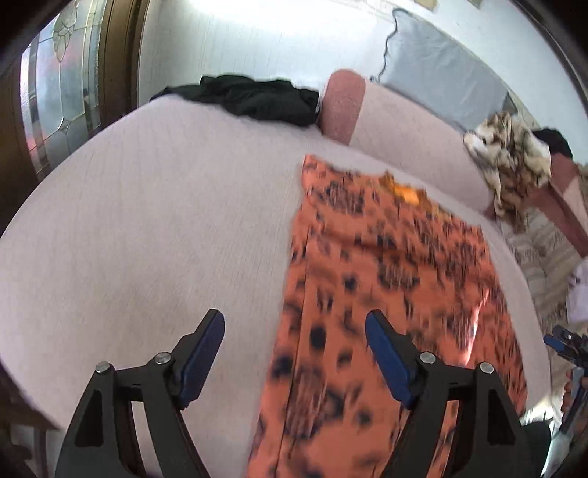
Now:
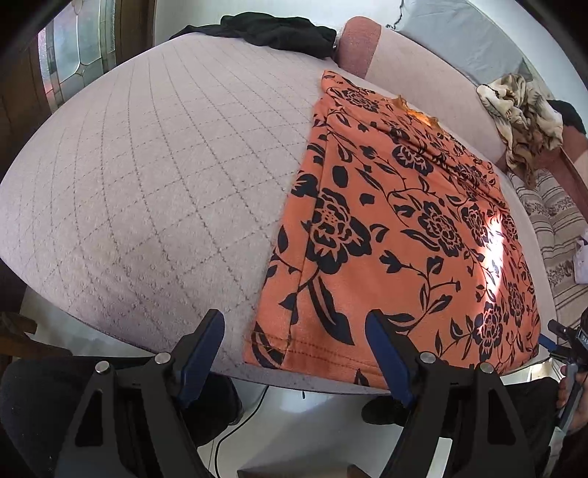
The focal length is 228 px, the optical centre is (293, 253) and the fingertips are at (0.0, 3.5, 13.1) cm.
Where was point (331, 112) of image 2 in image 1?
[311, 236]
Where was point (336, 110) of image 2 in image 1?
[316, 230]
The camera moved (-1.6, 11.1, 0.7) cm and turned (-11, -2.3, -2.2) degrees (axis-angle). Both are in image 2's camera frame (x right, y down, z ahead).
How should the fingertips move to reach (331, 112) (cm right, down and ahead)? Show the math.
Match in image 1: (311, 236)
Lens distortion: too large to triangulate
Depth ≈ 25.0 cm
Right of the camera ≈ 5.0 cm
Down from the camera ≈ -18.1 cm
From the fingertips = (right, down, depth) - fingertips = (5.0, -18.1, 25.0) - (0.0, 3.5, 13.1) = (5.0, -21.6, 11.9) cm
Would closing now pinch that exact spot? no
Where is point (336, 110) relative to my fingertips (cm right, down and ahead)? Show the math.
Match in image 1: (316, 230)
Lens distortion: too large to triangulate
Depth ≈ 25.2 cm
Right of the camera ≈ 5.6 cm
Down from the camera ≈ -18.8 cm
From the fingertips = (right, down, depth) - fingertips = (5.6, -18.8, 25.2) - (0.0, 3.5, 13.1) = (5.6, -22.3, 12.1) cm
Would closing now pinch that exact spot? no
